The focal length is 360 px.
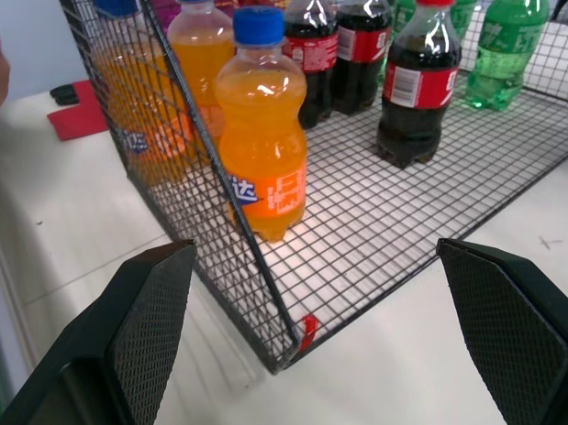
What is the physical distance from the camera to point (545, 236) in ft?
0.924

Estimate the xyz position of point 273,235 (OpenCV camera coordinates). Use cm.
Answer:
(-0.8, 1.8, 28.4)

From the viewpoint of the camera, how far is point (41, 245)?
29.0cm

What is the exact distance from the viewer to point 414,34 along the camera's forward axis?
0.291 meters

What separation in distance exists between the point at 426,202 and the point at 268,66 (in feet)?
0.615

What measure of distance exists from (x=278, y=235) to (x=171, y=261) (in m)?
0.200

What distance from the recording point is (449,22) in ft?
0.950

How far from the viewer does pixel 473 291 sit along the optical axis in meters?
0.085

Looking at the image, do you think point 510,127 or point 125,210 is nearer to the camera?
point 125,210

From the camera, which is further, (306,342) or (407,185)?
(407,185)

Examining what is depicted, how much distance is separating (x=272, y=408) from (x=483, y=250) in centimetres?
15.6

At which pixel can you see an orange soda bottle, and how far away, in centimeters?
(262, 132), 22.9 centimeters

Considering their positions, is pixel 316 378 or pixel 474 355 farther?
pixel 316 378

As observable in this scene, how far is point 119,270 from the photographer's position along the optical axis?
7.6 cm

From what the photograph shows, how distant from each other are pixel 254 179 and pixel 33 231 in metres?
0.204

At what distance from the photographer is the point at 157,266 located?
0.077 m

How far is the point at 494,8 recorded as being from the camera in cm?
38.5

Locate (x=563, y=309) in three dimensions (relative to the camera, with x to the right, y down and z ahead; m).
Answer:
(0.050, 0.017, 0.063)
